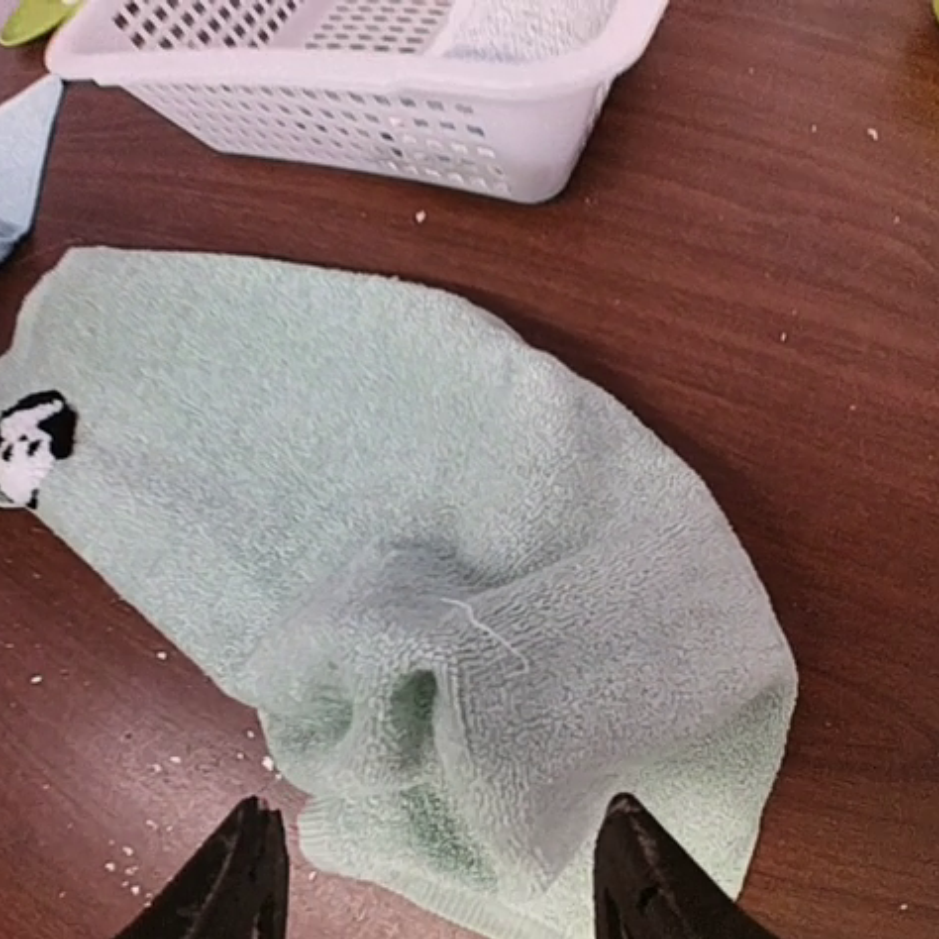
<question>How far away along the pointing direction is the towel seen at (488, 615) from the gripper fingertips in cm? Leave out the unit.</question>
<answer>6.0</answer>
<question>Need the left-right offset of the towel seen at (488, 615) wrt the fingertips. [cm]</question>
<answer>1.2 right</answer>
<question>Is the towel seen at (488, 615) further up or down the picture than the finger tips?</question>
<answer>up</answer>
